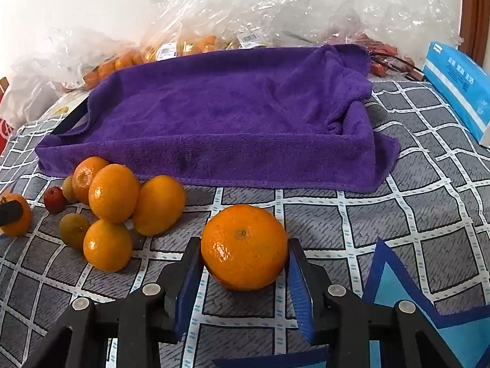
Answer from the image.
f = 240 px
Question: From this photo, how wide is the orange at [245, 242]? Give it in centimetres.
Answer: Looks like 3.8 centimetres.

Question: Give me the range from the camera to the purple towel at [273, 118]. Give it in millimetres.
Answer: It's 217 millimetres away.

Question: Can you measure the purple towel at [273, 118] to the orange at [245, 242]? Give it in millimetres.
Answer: It's about 148 millimetres.

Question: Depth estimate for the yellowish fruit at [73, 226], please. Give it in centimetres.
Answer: Somewhere near 13.9 centimetres.

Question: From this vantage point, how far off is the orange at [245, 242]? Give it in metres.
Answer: About 0.098 metres from the camera.

